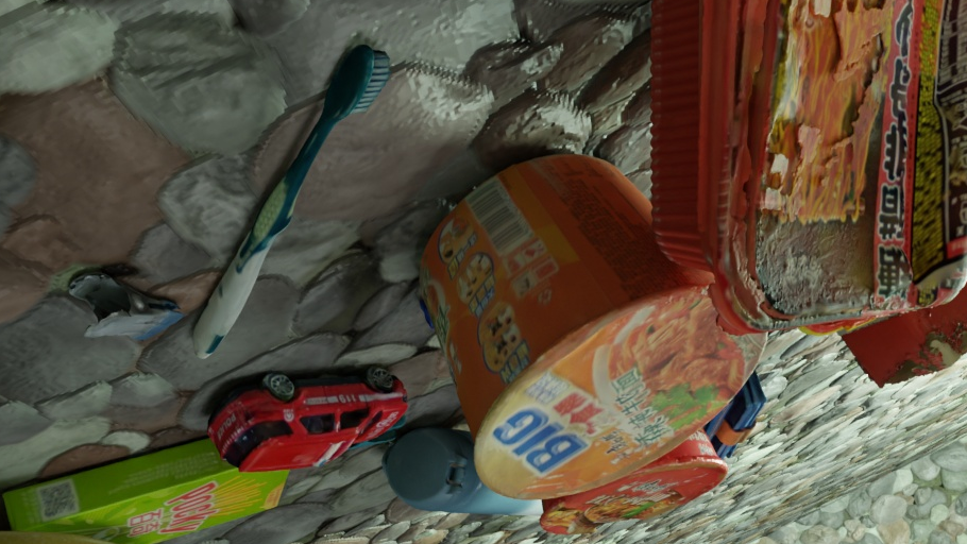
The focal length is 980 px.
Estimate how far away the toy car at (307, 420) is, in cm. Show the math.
Edge pixels: (208, 425), (407, 408)
Physical span ≈ 11.5 cm
Span in the image = √((407 − 208)² + (425 − 408)²) = 200 px
Distance = focal length × physical span / span in the image = 980 × 11.5 / 200 = 56.4 cm
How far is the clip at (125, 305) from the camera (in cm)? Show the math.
Edge pixels: (69, 281), (173, 325)
Physical span ≈ 4.7 cm
Span in the image = √((173 − 69)² + (325 − 281)²) = 113 px
Distance = focal length × physical span / span in the image = 980 × 4.7 / 113 = 40.8 cm
